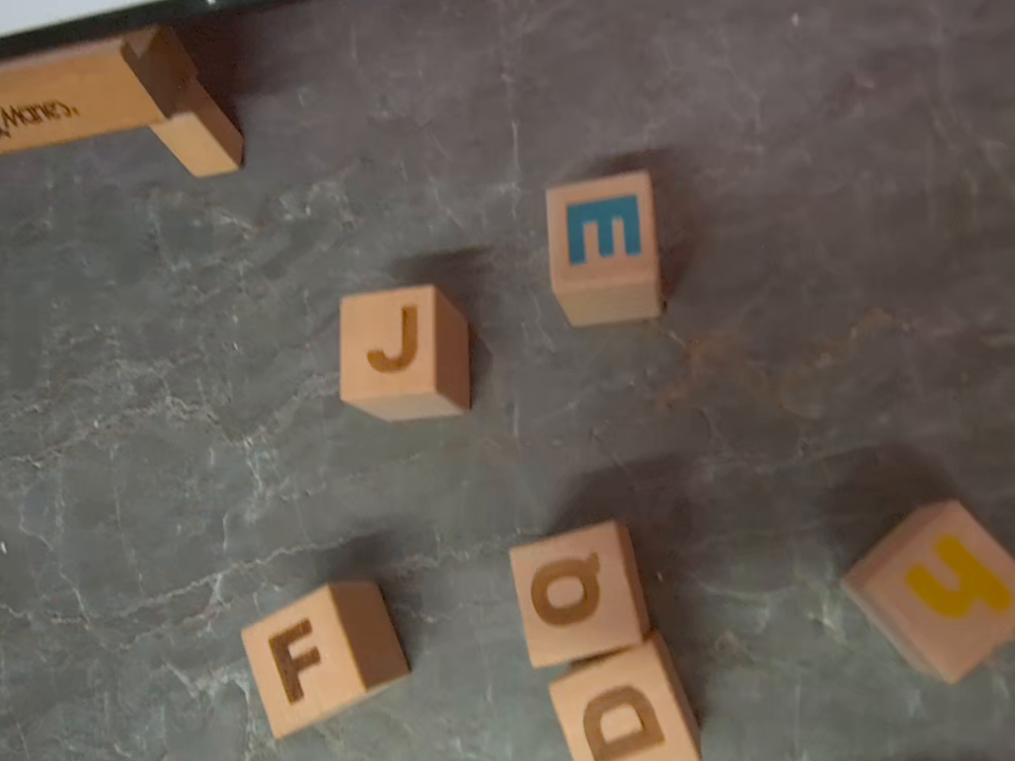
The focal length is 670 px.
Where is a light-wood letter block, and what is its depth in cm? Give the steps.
Location: (938, 584)
Edges: (891, 640), (996, 542)
Size in the image = √((996 - 891)² + (640 - 542)²) = 144 px
Real size ≈ 3.2 cm
Depth = focal length × real size / size in the image = 670 × 3.2 / 144 = 14.9 cm
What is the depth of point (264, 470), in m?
0.22
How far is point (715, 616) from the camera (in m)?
0.19
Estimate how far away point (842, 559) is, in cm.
18.7
